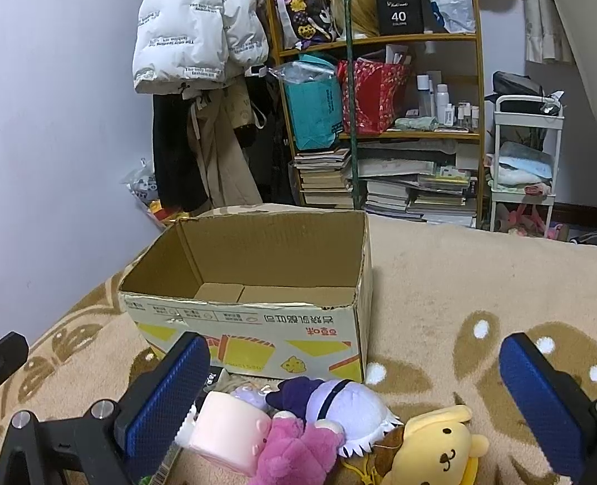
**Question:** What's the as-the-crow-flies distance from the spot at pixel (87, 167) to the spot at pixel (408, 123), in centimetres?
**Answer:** 119.9cm

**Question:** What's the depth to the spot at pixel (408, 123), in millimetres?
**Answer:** 1057mm

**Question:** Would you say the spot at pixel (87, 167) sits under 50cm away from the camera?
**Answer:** no

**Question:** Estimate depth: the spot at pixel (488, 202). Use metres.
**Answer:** 1.056m

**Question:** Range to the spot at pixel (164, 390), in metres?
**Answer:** 0.079m

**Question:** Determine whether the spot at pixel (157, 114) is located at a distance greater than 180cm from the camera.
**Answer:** no

